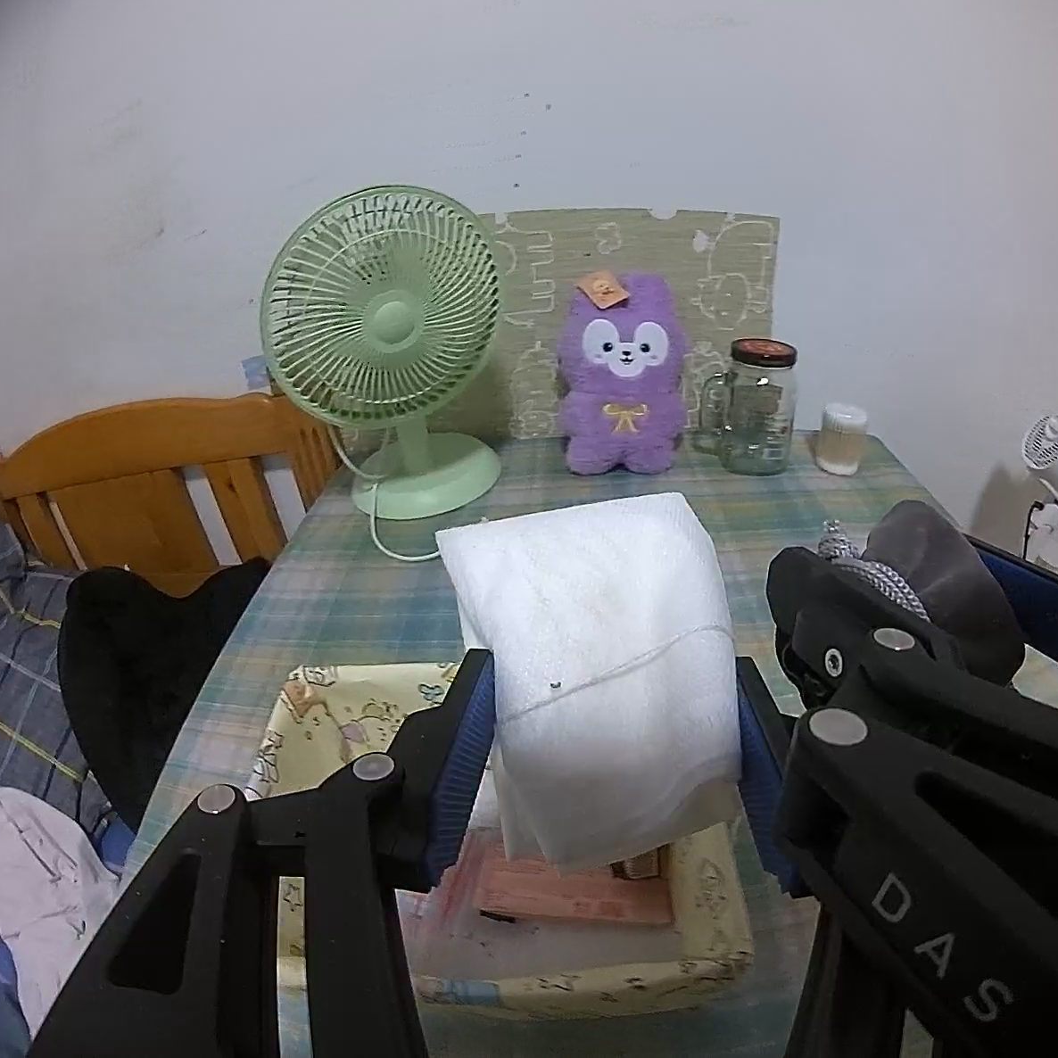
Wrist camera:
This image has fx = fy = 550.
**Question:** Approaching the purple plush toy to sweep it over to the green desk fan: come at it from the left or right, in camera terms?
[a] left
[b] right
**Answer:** b

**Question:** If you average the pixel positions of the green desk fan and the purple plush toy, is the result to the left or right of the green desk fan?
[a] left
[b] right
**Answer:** b

